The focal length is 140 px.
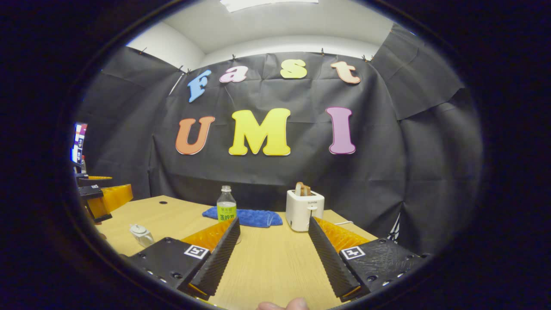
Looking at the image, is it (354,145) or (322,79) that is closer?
(354,145)

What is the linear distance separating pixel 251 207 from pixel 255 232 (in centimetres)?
26.4

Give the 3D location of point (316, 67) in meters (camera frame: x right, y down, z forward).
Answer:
(0.315, -0.804, 0.823)

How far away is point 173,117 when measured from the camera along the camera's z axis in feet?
2.923

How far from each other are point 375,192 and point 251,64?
1418mm

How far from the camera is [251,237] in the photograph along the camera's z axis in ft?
1.384

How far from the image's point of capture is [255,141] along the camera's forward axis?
775 millimetres

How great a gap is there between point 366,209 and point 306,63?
1.264 m

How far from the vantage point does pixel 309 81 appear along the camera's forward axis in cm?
80.8

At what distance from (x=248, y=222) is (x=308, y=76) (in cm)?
109.3

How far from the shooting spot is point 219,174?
75.5 centimetres

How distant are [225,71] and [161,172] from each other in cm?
112.4

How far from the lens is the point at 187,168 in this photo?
2.562ft

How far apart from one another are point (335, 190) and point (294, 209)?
0.319 meters

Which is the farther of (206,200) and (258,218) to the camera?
(206,200)

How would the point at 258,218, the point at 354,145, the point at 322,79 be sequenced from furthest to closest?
the point at 322,79
the point at 354,145
the point at 258,218

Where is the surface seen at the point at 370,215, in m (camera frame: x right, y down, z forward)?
(0.560, 0.386, 0.608)

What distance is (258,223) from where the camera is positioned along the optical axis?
532mm

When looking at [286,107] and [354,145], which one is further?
[286,107]

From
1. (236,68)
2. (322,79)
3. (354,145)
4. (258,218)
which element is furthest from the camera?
(236,68)

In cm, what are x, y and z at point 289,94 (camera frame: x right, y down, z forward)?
(8.9, -47.2, 81.2)

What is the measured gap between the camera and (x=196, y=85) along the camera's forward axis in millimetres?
961

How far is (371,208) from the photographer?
0.613m
